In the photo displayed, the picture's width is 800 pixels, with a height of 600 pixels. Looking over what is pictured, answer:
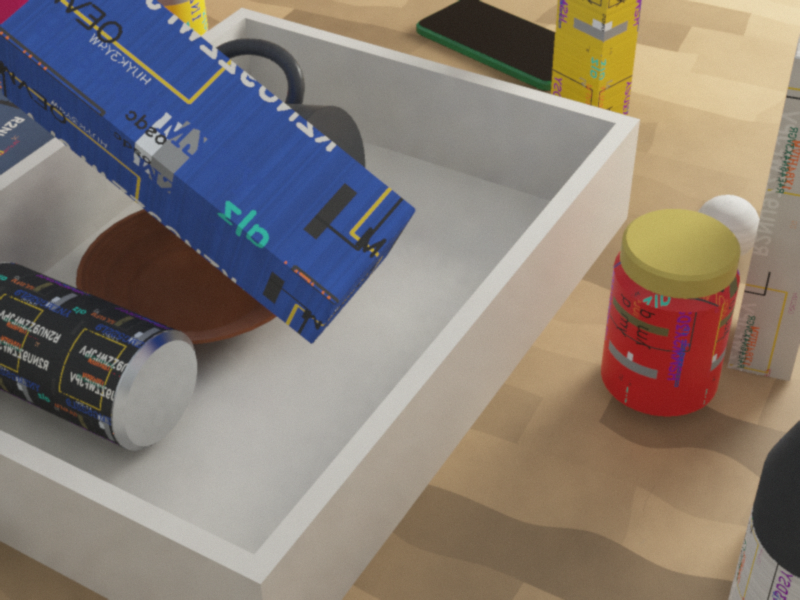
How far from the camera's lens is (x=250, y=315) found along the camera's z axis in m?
0.730

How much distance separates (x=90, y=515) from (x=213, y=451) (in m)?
0.116

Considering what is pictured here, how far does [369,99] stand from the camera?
2.809 ft

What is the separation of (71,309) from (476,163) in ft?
1.015

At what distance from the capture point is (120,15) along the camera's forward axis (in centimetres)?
61.7

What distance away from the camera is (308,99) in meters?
0.886

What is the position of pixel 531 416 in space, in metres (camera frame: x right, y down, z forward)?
(0.071, 0.063, 0.679)

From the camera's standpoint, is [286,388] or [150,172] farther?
[286,388]

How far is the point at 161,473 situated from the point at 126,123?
0.593 ft

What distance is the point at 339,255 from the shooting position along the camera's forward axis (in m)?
0.602

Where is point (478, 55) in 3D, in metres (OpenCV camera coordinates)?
(0.061, -0.189, 0.966)

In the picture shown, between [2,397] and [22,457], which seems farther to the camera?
[2,397]

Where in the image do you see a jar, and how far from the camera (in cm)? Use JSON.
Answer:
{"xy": [670, 311], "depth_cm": 62.2}

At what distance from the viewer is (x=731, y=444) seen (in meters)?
0.661

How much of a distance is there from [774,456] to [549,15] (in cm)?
63.9

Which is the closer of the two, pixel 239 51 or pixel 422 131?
pixel 239 51

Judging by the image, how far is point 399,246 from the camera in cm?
79.0

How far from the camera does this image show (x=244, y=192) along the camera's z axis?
1.972 ft

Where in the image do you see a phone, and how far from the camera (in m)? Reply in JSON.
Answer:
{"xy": [494, 40], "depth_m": 0.980}
